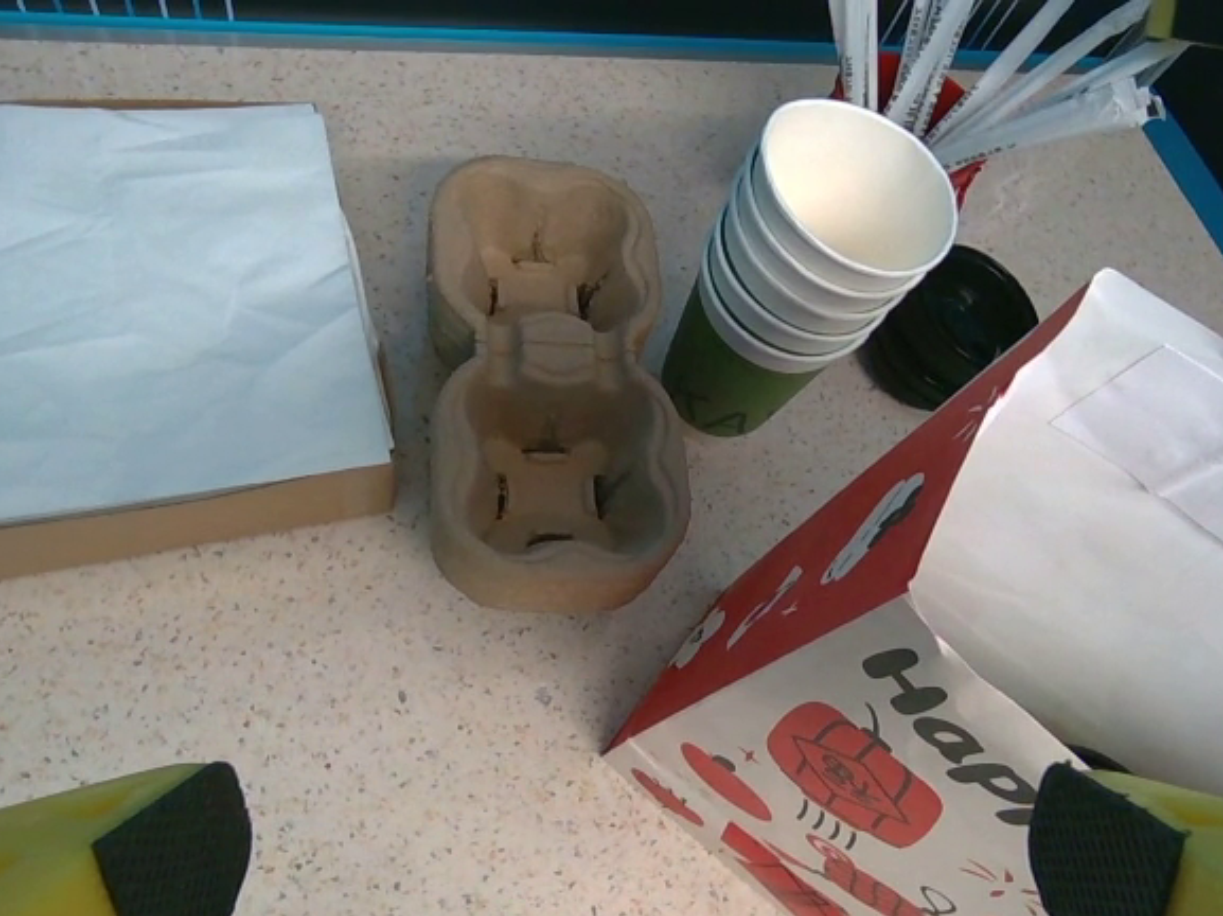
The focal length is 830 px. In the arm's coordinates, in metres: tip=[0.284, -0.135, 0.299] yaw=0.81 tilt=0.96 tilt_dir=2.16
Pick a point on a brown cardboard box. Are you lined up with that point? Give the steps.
Brown cardboard box: pixel (22, 550)
Going straight down, the gripper lands at: (437, 878)
Offset right in the image ≈ -0.177 m
Offset up in the image ≈ 0.113 m
Image right, in the arm's axes = (cos(yaw), sin(yaw)) = (cos(0.81), sin(0.81)) = (0.689, 0.724)
Image up, in the arm's axes = (-sin(yaw), cos(yaw)) = (-0.724, 0.689)
Move = offset right × image right + offset up × image up = -0.177 × (0.689, 0.724) + 0.113 × (-0.724, 0.689) = (-0.204, -0.050) m
Goal = tip + move = (0.284, -0.135) + (-0.204, -0.050) = (0.080, -0.185) m
Length of the move = √((-0.204)² + (-0.050)²) = 0.210 m
Lined up (within 0.02 m)? 0.210 ≥ 0.02, so no
